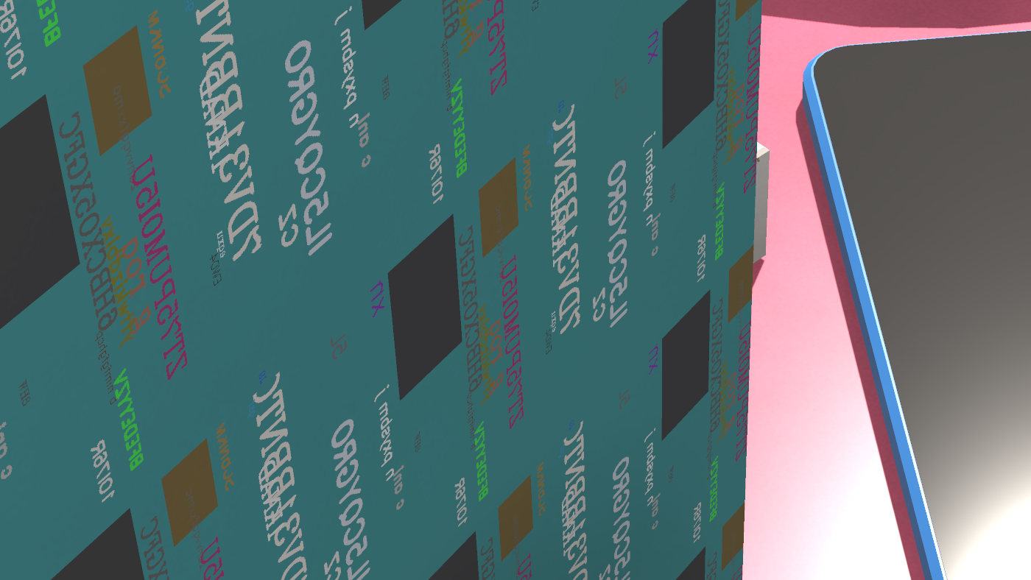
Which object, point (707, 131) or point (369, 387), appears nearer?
point (369, 387)

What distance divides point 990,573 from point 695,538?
0.222ft

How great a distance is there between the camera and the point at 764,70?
53.9cm

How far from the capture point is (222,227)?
25.3 cm

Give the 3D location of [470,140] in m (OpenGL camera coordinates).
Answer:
(-0.005, 0.016, -0.286)

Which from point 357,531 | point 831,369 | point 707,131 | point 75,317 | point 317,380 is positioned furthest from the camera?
point 831,369

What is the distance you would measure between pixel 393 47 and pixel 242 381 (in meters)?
0.037

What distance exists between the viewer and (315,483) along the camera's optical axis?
11.33 inches

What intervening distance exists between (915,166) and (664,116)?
189 millimetres

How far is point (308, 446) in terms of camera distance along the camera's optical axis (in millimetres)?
283

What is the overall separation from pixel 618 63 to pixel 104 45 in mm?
93

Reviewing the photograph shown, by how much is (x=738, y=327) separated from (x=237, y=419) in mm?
115

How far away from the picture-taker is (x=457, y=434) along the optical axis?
0.311 m

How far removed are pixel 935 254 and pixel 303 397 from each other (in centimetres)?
23.0

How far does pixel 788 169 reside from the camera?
51.6cm

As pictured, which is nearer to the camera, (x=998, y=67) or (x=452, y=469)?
(x=452, y=469)

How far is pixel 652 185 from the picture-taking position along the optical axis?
0.327 m

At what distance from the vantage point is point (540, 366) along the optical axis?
1.056 feet

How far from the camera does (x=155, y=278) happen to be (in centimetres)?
24.8

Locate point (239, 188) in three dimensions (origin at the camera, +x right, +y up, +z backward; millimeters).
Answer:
(-26, 10, -253)

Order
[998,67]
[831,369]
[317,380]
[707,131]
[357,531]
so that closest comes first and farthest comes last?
[317,380]
[357,531]
[707,131]
[831,369]
[998,67]

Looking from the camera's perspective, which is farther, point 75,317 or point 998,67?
point 998,67

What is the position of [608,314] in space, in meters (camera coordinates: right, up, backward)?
(0.012, -0.003, -0.332)
